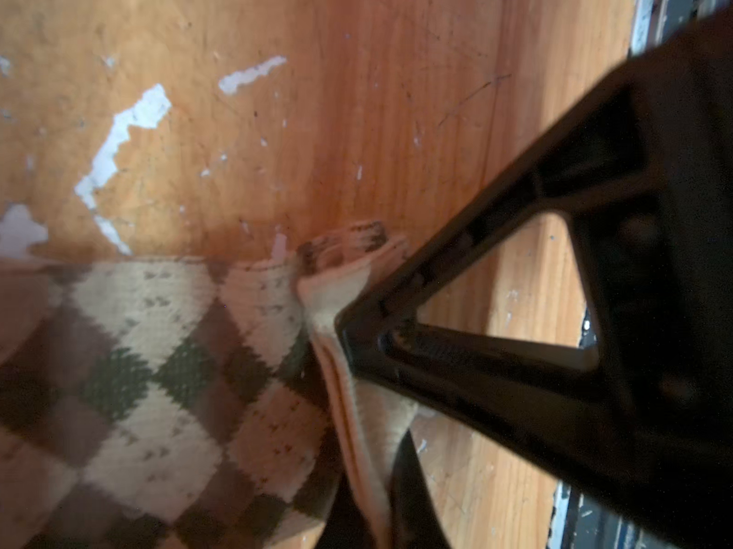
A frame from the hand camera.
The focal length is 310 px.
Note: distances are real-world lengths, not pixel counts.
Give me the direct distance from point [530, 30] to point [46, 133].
Around 14.7cm.
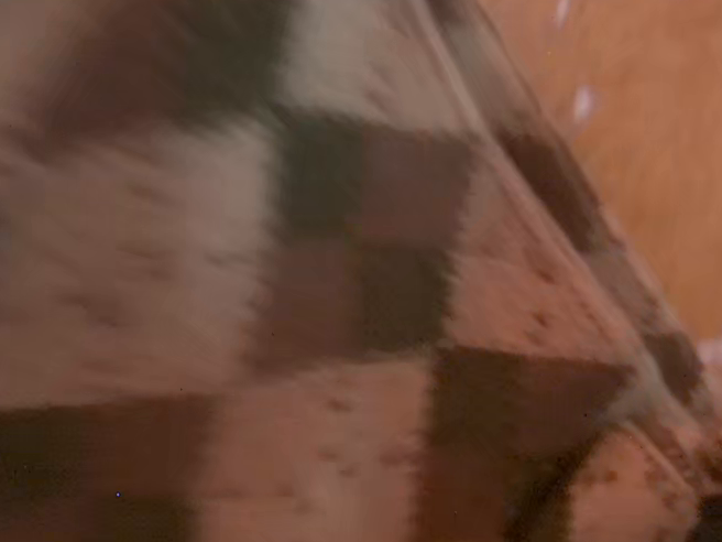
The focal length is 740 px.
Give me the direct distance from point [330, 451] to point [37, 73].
Around 4.9cm.
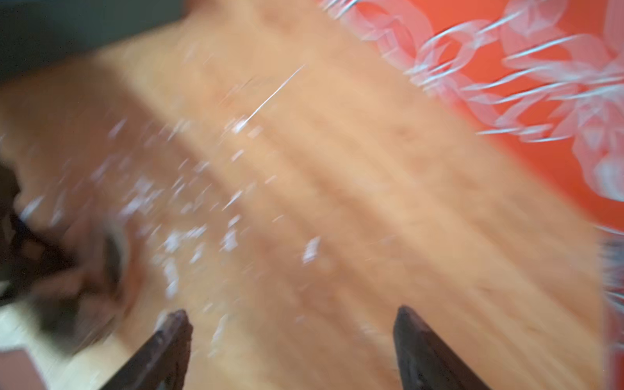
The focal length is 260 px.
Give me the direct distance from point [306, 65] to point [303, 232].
Around 28.7cm.
